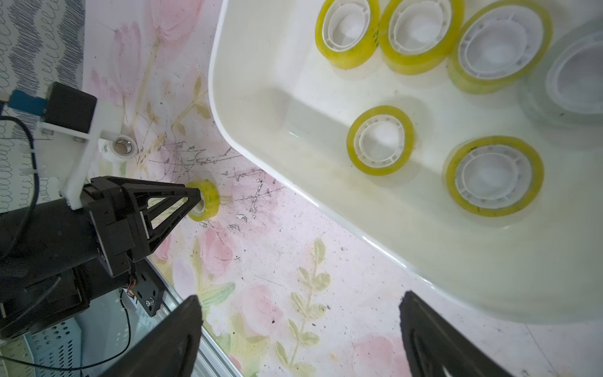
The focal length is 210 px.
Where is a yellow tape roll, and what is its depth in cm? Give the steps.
Location: (348, 19)
Edges: (315, 34), (377, 34)
Span in pixels = 377 − 315 = 62 px
Actual span ≈ 4.7 cm
Depth = focal length × actual span / span in pixels = 210 × 4.7 / 62 = 15.9 cm
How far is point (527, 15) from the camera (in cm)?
11.2
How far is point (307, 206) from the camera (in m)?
0.211
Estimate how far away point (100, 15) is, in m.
0.353
